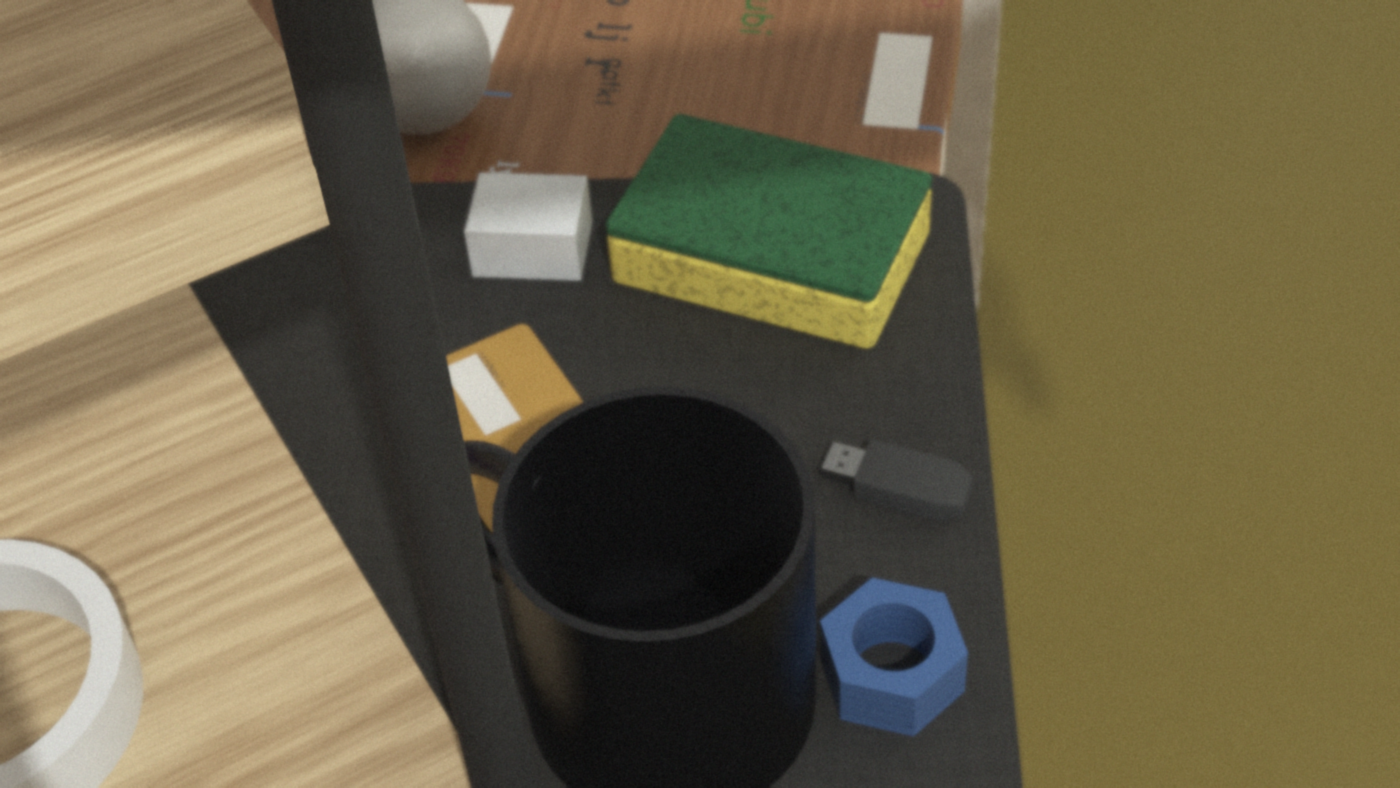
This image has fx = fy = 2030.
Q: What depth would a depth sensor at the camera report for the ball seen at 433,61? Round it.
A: 29 inches, roughly.
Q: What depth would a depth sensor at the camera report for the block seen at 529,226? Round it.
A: 28 inches, roughly.
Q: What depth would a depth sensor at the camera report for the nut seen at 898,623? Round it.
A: 24 inches, roughly.
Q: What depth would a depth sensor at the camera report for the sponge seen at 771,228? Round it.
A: 28 inches, roughly.
